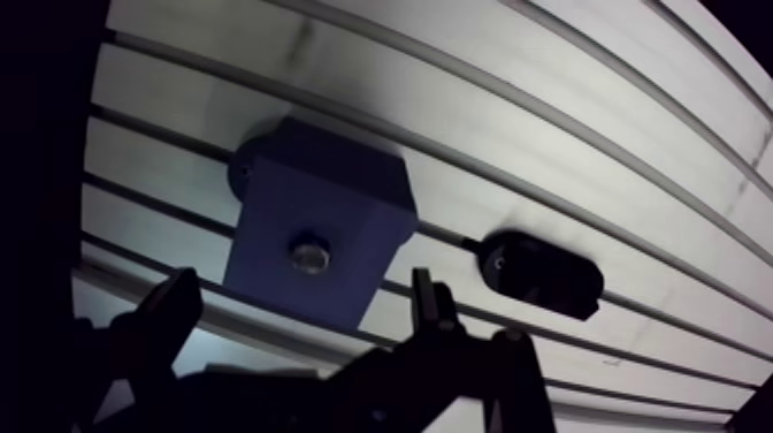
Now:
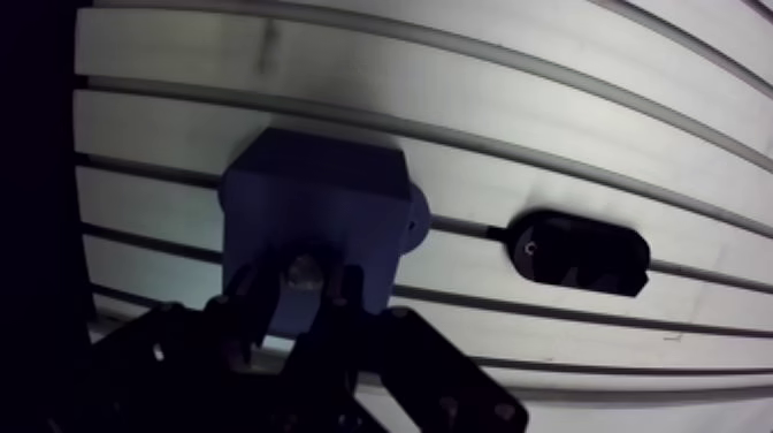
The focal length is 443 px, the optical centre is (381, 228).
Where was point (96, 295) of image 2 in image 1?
[83, 242]
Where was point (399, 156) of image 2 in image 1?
[401, 164]
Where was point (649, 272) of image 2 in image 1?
[600, 301]
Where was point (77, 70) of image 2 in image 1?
[108, 24]
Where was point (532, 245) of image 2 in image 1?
[501, 261]
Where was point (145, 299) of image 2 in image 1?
[134, 254]
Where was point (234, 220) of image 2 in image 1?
[253, 202]
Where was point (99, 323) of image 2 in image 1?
[82, 270]
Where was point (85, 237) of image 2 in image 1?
[84, 186]
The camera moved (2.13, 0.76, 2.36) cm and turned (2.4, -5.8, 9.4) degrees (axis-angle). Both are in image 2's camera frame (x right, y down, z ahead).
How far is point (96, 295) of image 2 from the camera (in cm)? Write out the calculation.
In image 1: (83, 242)
Lens distortion: too large to triangulate
Depth ≈ 27.6 cm
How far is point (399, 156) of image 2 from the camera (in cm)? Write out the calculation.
In image 1: (401, 164)
Lens distortion: small
With the camera's turn undone = (401, 164) rotated by (-2.4, 5.8, -9.4) degrees = (437, 176)
Disparity in x = 437 - 399 = 38 px
Pixels from centre = 437 - 381 = 56 px
Depth = (focal length * move right - pixels from centre * move ahead) / disparity = (443 * 2.13 - 56 * 2.36) / 38 = (943.59 - 132.16) / 38 = 811.43 / 38 = 21.4 cm
